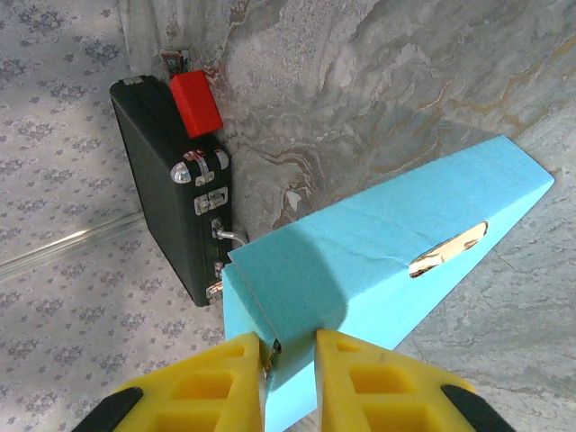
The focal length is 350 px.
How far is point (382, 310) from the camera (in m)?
0.12
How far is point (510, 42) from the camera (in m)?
0.13
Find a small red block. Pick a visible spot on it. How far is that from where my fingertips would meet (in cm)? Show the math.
Where the fingertips would meet: at (293, 349), depth ≈ 9.3 cm
Small red block: at (191, 89), depth ≈ 34.9 cm
Ahead = object depth - fingertip depth = 34.9 - 9.3 = 25.6 cm
Right of the fingertips ≈ -9.9 cm
Down from the fingertips ≈ -16.2 cm
Straight-line distance = √(ahead² + right² + down²) = √(25.6² + (-9.9)² + (-16.2)²) = 31.9 cm
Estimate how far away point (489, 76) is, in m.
0.14
